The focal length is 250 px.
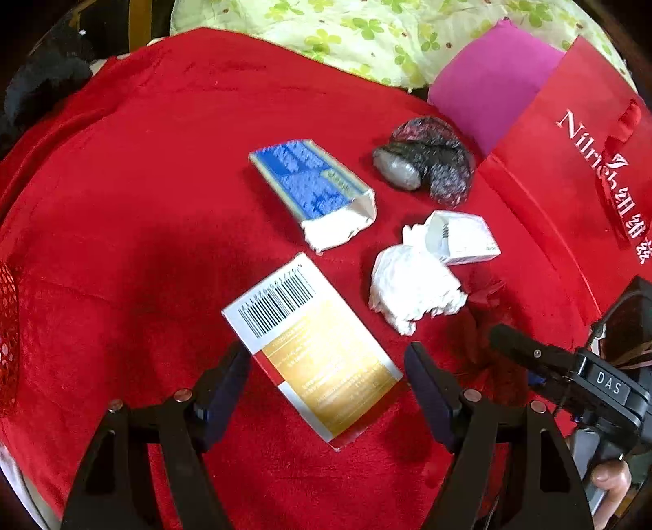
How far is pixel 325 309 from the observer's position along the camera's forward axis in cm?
10.4

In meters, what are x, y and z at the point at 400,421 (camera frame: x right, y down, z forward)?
(0.048, 0.090, 0.135)

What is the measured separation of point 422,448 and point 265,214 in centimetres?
20.4

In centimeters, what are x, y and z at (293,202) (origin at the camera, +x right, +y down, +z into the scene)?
(-1.9, -4.4, 14.1)

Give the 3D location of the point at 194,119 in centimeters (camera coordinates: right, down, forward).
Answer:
(-16.6, -20.2, 23.6)

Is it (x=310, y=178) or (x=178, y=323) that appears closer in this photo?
(x=178, y=323)

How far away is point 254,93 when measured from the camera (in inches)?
11.51

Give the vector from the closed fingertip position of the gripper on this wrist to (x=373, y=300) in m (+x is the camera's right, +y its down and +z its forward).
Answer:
(0.031, -0.021, 0.029)

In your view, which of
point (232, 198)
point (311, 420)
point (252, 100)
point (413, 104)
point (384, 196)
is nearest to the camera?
point (311, 420)

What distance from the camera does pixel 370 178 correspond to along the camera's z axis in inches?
8.99

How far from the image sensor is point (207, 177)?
0.632 ft

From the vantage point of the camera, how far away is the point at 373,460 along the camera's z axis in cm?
12.0

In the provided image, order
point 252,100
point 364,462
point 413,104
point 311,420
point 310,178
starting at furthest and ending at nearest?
point 413,104
point 252,100
point 310,178
point 364,462
point 311,420

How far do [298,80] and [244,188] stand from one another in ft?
1.060

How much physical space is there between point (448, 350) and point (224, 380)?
0.495 ft

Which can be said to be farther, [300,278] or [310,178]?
[310,178]

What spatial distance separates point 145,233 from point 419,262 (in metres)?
0.201

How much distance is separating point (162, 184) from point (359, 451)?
0.849 feet

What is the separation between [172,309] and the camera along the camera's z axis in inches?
5.39

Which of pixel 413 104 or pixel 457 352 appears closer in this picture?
pixel 457 352

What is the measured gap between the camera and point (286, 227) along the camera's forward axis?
7.22 inches

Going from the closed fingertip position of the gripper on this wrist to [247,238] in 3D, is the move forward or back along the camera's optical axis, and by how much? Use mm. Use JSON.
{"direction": "forward", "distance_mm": 42}

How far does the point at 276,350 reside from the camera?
96 mm

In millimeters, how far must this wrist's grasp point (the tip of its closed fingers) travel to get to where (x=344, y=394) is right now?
39

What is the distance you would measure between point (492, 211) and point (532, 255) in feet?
0.297

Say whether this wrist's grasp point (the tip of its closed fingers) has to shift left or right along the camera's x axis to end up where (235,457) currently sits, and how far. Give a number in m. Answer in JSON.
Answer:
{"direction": "left", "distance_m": 0.050}

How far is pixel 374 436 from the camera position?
0.419 feet
